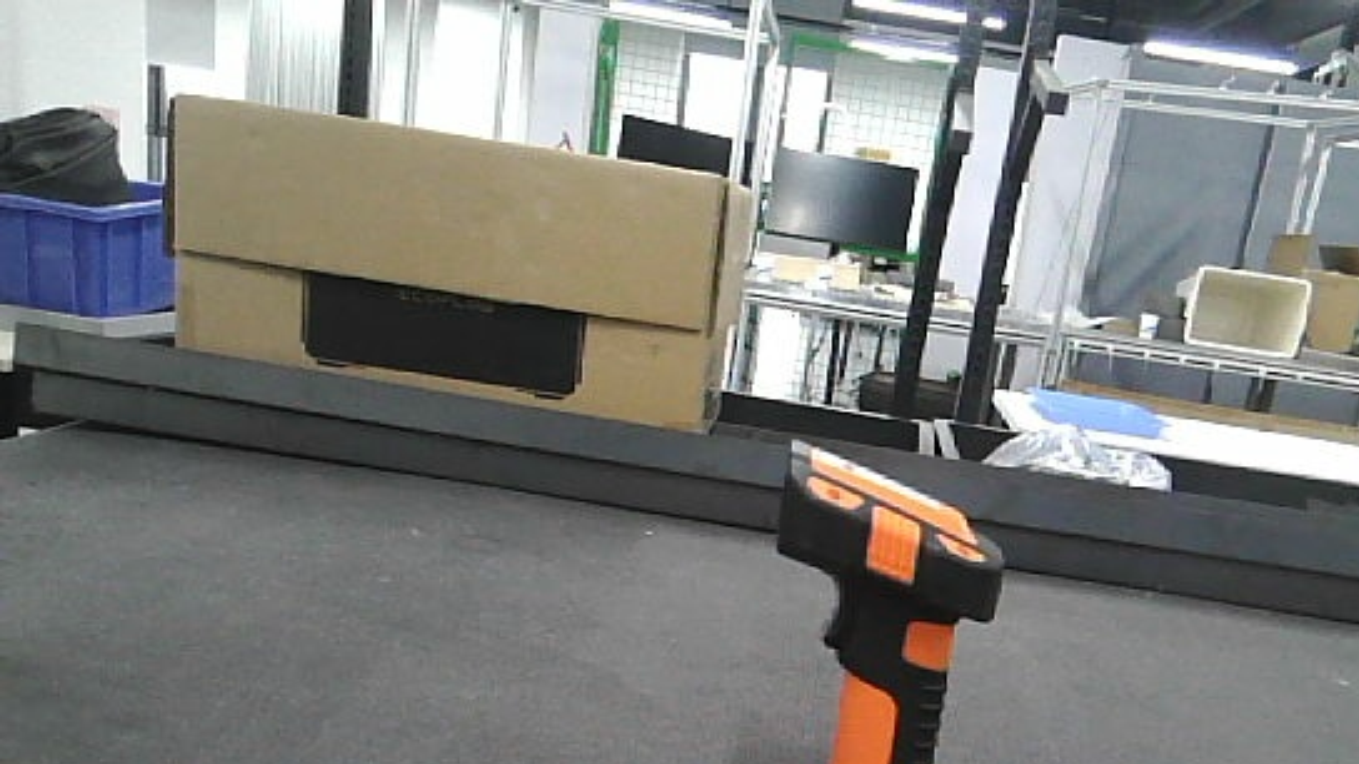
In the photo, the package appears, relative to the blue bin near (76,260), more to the right.
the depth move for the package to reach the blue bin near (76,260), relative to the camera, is farther
